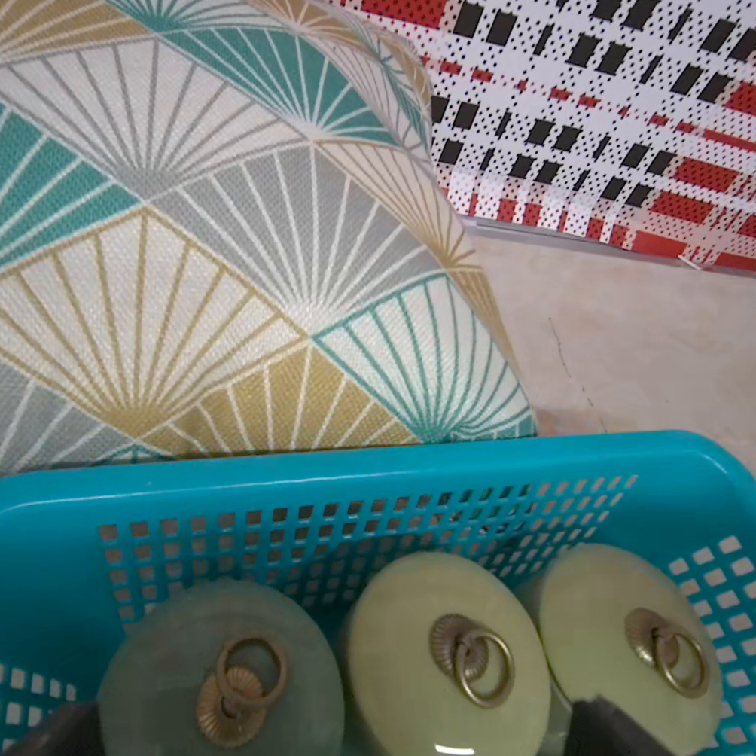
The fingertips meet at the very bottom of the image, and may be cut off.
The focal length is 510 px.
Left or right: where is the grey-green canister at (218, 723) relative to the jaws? Left.
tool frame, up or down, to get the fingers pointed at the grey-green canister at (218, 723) Down.
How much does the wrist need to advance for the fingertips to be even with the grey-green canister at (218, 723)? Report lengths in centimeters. About 3.9 centimeters.
